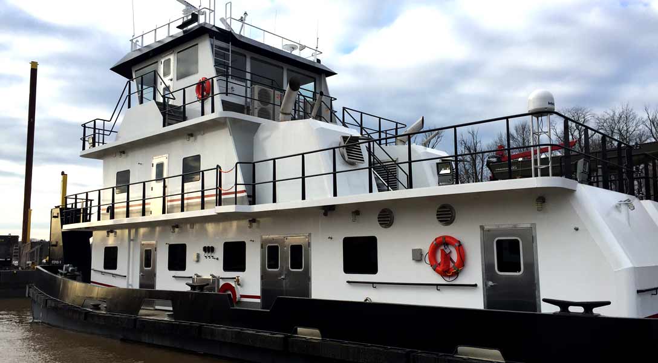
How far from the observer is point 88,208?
12.7 meters

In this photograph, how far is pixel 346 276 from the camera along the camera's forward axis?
8078 mm

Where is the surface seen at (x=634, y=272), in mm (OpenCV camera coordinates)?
(3359, 1000, 5801)

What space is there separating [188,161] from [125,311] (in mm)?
3083

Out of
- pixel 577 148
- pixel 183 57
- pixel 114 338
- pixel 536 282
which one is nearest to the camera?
pixel 536 282

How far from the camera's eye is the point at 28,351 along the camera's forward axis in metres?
9.52

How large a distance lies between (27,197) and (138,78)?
70.8ft

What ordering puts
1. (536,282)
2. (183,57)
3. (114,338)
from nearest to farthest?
1. (536,282)
2. (114,338)
3. (183,57)

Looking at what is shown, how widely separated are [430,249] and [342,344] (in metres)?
1.76

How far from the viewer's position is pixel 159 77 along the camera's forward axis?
12180 mm

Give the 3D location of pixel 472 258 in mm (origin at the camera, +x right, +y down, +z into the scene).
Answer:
(1872, 1005, 6879)

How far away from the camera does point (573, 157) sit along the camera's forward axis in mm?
9281

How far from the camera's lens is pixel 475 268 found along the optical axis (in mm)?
6840

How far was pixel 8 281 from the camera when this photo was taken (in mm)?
20500

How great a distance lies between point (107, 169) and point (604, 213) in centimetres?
1085

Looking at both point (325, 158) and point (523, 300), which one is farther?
point (325, 158)

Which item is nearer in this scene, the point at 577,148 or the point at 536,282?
the point at 536,282

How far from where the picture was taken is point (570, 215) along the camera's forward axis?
6.26 metres

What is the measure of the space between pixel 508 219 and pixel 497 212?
163mm

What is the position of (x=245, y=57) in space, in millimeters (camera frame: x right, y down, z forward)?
(-1846, -2759, 11719)

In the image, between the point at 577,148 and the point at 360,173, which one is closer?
the point at 360,173

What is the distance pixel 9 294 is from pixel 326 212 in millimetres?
17822

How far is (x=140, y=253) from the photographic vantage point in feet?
37.8
